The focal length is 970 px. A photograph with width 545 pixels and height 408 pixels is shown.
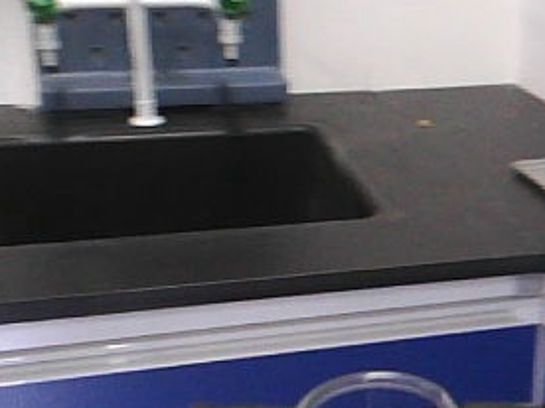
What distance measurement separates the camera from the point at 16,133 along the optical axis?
58.43 inches

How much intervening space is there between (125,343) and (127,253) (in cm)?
10.3

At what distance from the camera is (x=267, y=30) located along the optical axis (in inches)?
64.46

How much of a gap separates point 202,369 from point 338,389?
954 millimetres

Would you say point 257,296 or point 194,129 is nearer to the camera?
point 257,296

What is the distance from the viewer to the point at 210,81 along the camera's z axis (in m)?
1.60

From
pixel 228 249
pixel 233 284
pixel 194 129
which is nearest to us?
pixel 233 284

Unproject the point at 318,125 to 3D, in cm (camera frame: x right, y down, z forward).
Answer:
(7.2, -12.3, 151.6)

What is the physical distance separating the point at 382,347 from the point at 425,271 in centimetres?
11.0

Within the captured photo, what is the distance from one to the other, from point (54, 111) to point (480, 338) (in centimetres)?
80.0

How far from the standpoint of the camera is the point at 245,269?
1020 mm

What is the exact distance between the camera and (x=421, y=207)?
46.35 inches

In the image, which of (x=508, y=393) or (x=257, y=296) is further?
(x=508, y=393)

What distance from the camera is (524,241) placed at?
1.07 m

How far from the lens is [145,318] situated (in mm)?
1008

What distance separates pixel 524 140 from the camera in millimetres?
1430

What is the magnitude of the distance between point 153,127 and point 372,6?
1.484ft

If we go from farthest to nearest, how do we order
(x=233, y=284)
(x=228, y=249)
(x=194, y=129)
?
1. (x=194, y=129)
2. (x=228, y=249)
3. (x=233, y=284)

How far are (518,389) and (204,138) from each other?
2.015 feet

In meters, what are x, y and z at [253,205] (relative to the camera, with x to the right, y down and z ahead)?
(-0.029, 0.003, 1.526)

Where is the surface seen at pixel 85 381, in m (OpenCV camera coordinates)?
(-0.191, 0.184, 1.033)

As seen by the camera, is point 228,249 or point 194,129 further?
point 194,129

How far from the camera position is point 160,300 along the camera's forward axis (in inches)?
39.05
